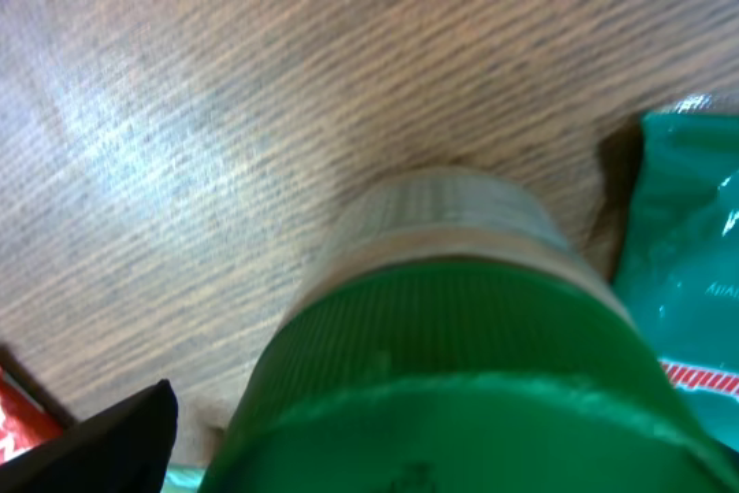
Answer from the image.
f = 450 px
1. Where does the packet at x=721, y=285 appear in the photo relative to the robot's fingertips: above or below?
Above.
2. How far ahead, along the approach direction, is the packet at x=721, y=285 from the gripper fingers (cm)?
Approx. 1.9 cm.
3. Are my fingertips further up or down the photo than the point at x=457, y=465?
Up.
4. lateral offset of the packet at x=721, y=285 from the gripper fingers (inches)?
Right by 3.1 in.
